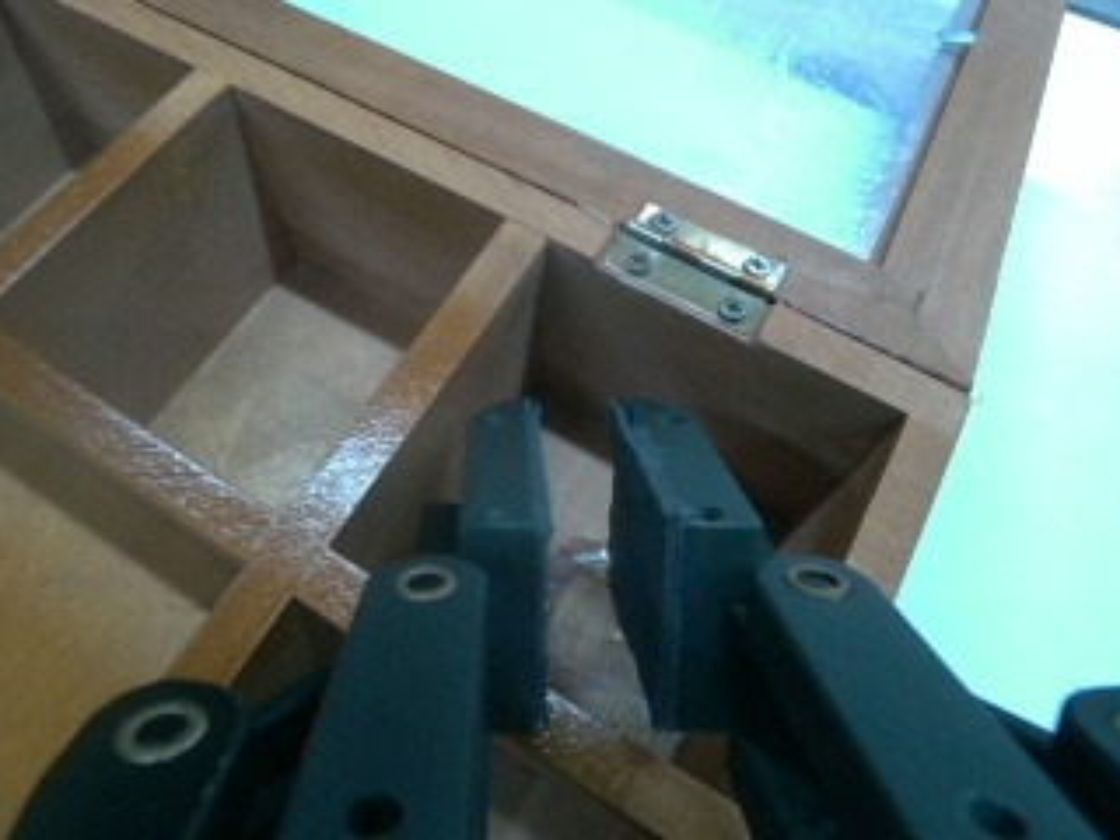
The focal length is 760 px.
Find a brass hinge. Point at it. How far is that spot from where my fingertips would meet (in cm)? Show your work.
Where the fingertips would meet: pixel (566, 463), depth ≈ 11.2 cm
Brass hinge: pixel (691, 264), depth ≈ 11.4 cm
Forward = object depth - fingertip depth = 11.4 - 11.2 = 0.2 cm
Right of the fingertips ≈ 1.9 cm
Down from the fingertips ≈ -3.0 cm
Distance = √(forward² + right² + down²) = √(0.2² + 1.9² + (-3.0)²) = 3.6 cm
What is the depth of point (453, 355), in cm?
10.6
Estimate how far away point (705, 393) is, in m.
0.12
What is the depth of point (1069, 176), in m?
0.19
